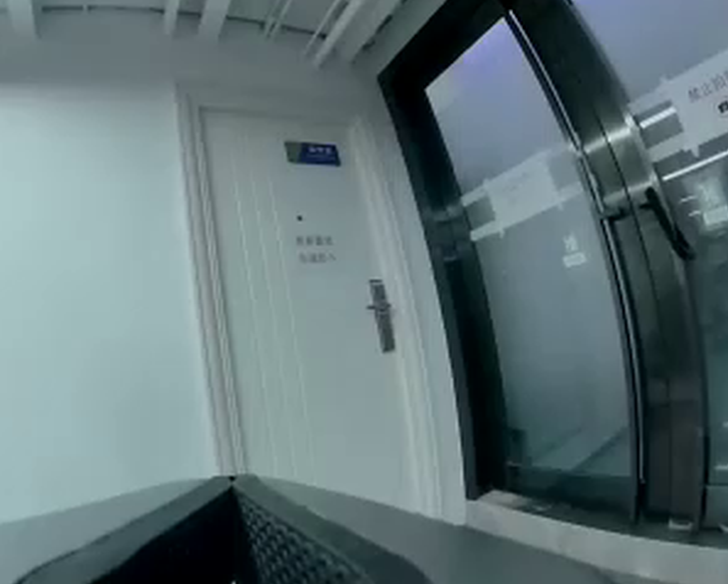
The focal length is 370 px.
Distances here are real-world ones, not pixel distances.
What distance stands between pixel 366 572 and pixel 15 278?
4.519 feet

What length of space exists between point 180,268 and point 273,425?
0.704m

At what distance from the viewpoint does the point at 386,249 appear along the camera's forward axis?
181.1 cm

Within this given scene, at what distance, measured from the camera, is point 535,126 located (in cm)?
156.8

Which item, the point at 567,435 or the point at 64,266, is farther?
the point at 567,435

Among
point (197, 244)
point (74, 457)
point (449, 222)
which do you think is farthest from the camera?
point (449, 222)

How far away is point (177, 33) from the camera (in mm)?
1409

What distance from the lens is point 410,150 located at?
2.047 m

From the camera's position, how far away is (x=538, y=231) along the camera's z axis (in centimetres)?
164.1

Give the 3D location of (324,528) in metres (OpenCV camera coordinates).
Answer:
(-0.006, 0.057, 0.081)

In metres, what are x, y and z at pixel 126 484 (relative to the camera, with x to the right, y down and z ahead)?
(-0.738, 0.654, 0.951)

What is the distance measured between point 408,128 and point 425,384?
4.442 ft

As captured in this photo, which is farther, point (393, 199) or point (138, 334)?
point (393, 199)

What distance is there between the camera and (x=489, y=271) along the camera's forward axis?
6.118 feet

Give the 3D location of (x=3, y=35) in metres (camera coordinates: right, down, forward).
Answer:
(-1.443, -1.182, 0.897)

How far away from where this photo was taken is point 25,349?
2.751 ft

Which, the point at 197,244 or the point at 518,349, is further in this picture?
the point at 518,349

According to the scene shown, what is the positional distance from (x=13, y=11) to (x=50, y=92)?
435mm

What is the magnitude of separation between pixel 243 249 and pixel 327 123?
33.62 inches

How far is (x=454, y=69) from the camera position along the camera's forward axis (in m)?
1.841

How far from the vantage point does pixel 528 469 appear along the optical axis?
5.658 feet

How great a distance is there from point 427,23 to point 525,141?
79.7cm

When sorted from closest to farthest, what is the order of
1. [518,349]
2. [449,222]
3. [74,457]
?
[74,457] < [518,349] < [449,222]
